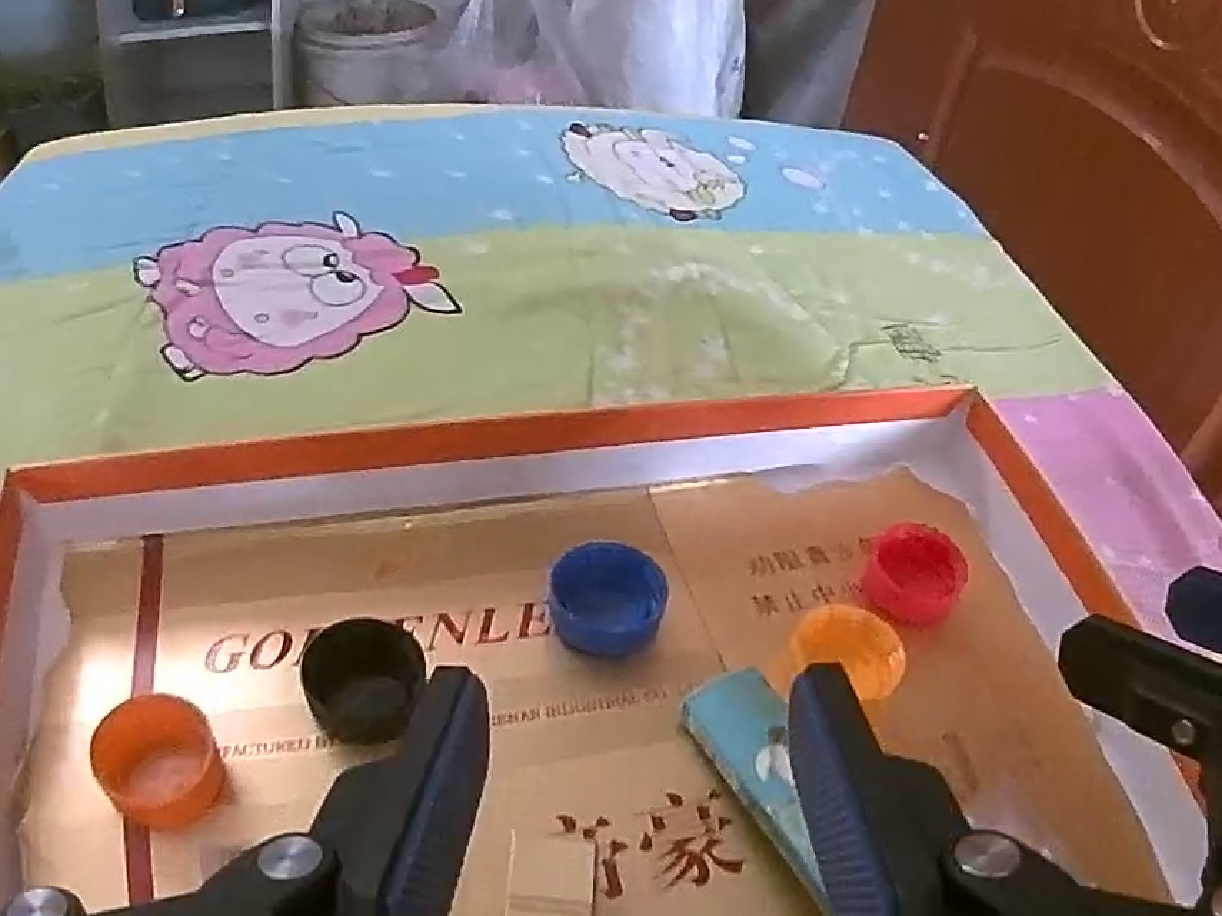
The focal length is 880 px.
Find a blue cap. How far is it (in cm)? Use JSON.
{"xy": [609, 595], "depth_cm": 22.9}
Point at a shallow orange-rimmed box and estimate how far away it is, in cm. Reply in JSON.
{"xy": [942, 433], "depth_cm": 28.6}
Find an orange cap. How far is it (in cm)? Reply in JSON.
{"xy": [156, 762], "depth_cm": 17.1}
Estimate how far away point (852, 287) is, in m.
0.38
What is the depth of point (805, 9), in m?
1.37
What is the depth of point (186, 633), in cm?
20.3
